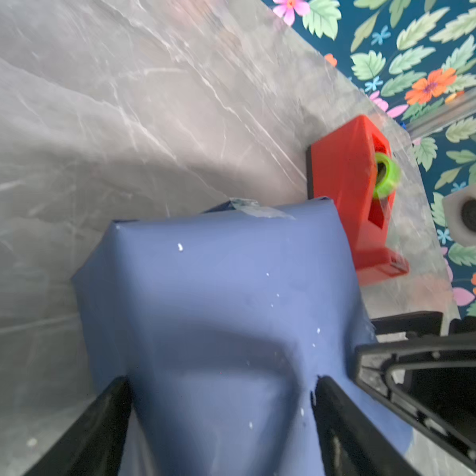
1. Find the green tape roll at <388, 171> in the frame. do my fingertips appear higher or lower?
lower
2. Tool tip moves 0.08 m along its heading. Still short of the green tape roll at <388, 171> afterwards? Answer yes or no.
yes
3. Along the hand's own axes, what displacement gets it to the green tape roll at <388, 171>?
15.5 cm to the right; 3.0 cm up; 18.7 cm forward
